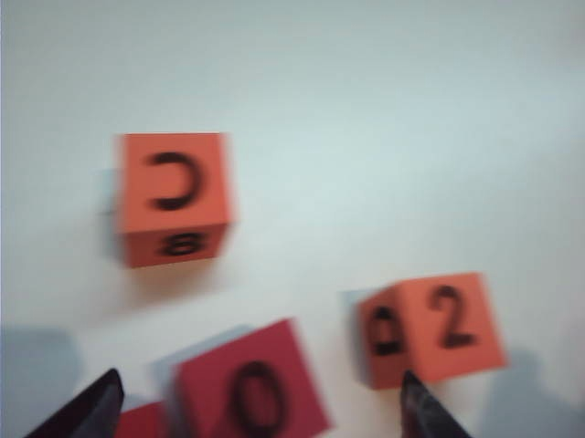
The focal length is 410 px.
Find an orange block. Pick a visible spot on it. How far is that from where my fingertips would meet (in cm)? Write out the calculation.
Where the fingertips would meet: pixel (259, 386), depth ≈ 9.5 cm
Orange block: pixel (175, 213), depth ≈ 18.7 cm
Forward = object depth - fingertip depth = 18.7 - 9.5 = 9.2 cm
Right of the fingertips ≈ -4.7 cm
Down from the fingertips ≈ -4.1 cm
Distance = √(forward² + right² + down²) = √(9.2² + (-4.7)² + (-4.1)²) = 11.1 cm
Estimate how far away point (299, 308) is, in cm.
23.8
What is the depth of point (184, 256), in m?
0.22
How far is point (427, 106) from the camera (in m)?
0.33
